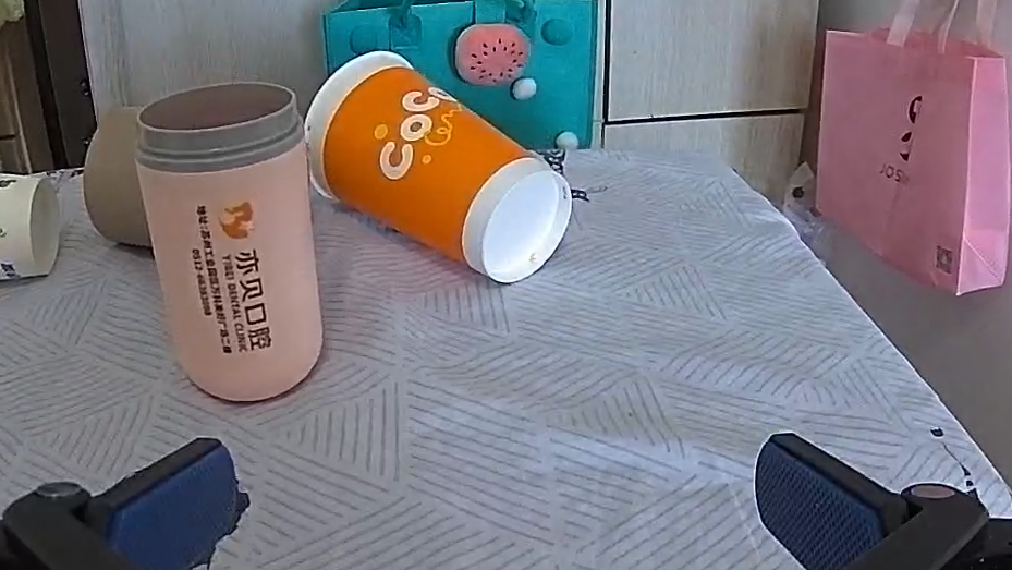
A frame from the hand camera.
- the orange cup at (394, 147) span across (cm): 6.9
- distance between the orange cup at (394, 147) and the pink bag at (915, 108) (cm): 70.5
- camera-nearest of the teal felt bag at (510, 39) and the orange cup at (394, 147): orange cup
